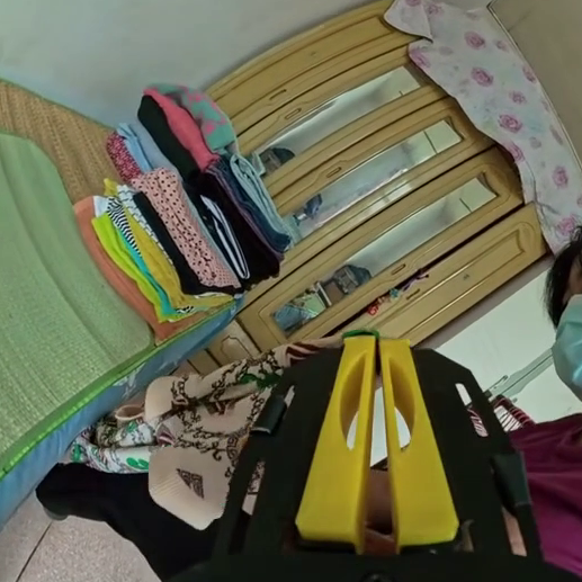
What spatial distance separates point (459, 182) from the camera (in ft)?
6.32

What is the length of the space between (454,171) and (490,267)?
2.402ft

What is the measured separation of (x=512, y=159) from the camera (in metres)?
1.76

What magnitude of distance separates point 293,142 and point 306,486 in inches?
85.62

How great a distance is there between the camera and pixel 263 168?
2001 millimetres

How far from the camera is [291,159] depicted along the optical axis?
1.97m

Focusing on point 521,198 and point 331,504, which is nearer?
point 331,504

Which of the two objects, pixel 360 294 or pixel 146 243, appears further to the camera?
pixel 360 294

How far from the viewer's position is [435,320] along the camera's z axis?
205.7 centimetres

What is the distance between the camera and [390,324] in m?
2.05

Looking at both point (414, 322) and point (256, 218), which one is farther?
point (414, 322)

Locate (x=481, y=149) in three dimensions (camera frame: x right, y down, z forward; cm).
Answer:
(124.0, -105.8, 185.6)

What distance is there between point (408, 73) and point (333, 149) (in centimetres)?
79.7

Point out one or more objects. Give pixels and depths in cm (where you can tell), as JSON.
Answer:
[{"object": "wardrobe", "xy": [375, 182], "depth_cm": 202.1}, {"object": "sweater", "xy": [206, 430]}]

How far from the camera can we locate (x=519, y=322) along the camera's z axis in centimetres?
191.9

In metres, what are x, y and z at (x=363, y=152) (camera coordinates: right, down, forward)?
(0.412, -0.892, 1.915)

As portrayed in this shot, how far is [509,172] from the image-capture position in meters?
1.85

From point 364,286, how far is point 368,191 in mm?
631
